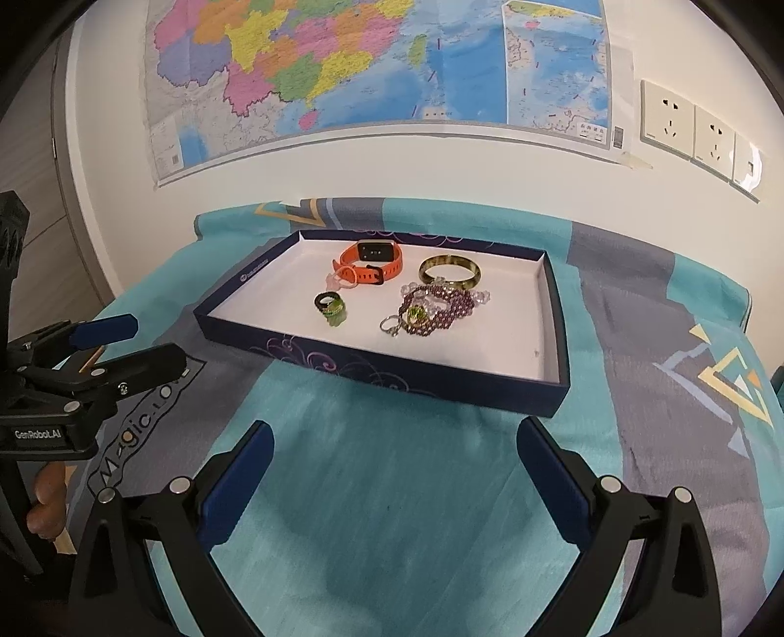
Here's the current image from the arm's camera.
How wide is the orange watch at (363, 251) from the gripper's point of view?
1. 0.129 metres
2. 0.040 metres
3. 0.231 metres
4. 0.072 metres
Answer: 4. 0.072 metres
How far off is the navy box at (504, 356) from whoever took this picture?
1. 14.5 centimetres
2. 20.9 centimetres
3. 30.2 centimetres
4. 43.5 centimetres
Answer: 2. 20.9 centimetres
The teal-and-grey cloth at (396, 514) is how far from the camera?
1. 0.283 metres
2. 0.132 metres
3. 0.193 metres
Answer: 2. 0.132 metres
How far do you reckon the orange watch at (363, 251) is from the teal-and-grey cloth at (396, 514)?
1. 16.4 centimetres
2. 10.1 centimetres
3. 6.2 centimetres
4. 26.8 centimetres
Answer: 4. 26.8 centimetres
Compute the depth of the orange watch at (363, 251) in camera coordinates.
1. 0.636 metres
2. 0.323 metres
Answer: 2. 0.323 metres
